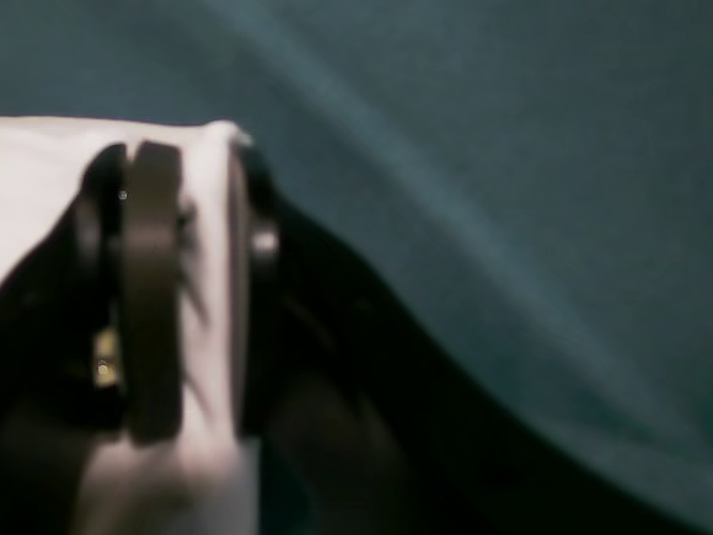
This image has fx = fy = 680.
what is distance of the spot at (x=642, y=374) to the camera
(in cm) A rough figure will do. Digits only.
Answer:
10
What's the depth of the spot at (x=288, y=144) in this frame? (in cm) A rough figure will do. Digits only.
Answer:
13
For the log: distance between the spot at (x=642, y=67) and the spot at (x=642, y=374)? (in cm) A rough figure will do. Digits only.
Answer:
4
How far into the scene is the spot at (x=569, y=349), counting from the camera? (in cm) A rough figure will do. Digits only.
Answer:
11
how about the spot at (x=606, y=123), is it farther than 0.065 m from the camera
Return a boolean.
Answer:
True
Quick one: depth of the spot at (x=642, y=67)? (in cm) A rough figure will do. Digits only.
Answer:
10
